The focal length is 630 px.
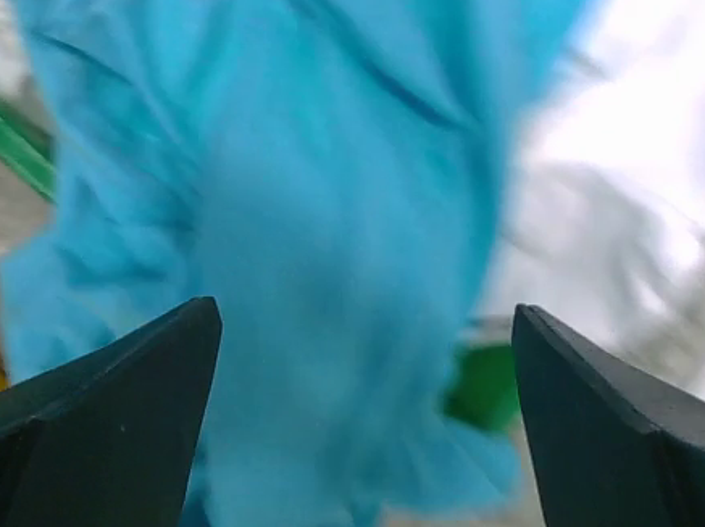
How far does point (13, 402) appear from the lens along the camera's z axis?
3.49 inches

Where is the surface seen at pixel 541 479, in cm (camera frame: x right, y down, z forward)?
(3.7, 4.2, 12.1)

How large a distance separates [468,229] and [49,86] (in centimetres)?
14.4

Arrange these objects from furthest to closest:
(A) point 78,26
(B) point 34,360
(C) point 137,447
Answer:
(B) point 34,360
(A) point 78,26
(C) point 137,447

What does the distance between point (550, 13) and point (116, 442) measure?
219 millimetres

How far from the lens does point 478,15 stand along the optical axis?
0.205 metres

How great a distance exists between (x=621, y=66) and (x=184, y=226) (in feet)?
0.591

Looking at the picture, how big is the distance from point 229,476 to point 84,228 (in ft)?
0.303

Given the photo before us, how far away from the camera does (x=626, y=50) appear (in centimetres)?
24.4

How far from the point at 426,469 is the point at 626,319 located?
0.114 metres

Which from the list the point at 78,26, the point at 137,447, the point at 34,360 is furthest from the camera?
the point at 34,360

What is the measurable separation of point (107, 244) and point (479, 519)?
0.855 feet

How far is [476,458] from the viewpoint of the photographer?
0.232 m

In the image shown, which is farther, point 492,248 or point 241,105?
point 492,248

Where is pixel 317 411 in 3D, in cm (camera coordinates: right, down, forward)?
(-1.1, 4.8, 20.9)

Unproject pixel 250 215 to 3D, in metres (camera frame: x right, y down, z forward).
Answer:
(-0.031, -0.015, 0.198)

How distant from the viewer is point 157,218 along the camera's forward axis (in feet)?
0.675

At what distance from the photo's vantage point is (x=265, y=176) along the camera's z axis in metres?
0.197

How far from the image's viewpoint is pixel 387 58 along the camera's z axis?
7.97 inches

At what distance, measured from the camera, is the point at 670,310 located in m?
0.259

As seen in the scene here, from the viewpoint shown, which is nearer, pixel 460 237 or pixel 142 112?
pixel 142 112

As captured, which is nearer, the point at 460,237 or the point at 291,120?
the point at 291,120

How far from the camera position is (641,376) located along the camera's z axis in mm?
97
